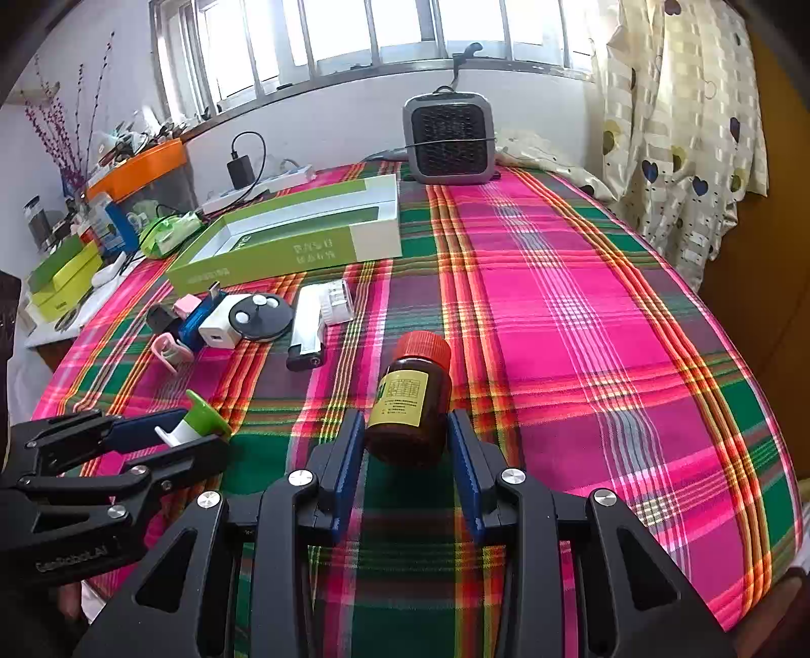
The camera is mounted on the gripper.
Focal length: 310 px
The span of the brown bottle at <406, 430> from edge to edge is 29 millimetres.
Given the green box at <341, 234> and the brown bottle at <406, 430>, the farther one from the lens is the green box.
